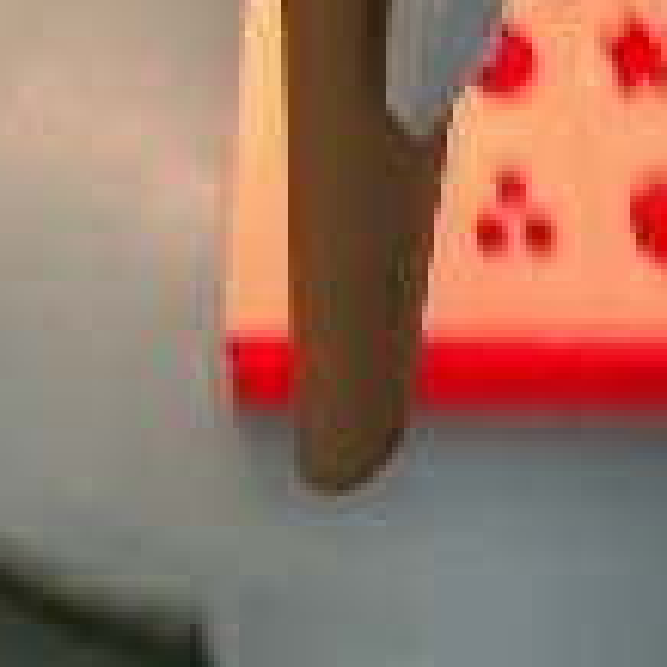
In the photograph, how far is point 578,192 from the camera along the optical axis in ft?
1.36

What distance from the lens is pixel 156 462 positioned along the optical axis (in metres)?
0.42

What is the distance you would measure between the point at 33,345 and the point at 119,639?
0.425 feet

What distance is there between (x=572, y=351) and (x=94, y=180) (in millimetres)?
241

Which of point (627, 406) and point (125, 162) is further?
point (125, 162)

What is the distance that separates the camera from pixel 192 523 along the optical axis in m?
0.41

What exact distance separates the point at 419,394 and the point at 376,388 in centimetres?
20.8

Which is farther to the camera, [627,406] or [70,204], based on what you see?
[70,204]

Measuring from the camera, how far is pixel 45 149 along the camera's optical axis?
0.48 m

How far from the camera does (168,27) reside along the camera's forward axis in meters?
0.51

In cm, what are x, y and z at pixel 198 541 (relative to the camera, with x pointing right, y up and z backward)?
(-5.7, -6.5, -41.0)

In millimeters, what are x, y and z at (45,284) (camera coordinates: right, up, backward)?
(-137, 18, -455)

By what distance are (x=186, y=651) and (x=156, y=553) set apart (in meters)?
0.07

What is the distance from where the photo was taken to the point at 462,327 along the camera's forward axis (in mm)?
390

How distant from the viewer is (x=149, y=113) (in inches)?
19.41

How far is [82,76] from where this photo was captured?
501mm

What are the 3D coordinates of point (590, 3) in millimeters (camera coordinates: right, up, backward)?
(125, 121, -456)

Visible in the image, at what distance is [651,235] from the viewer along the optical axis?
0.41m

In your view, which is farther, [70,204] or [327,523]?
[70,204]

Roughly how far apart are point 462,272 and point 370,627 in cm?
11.4
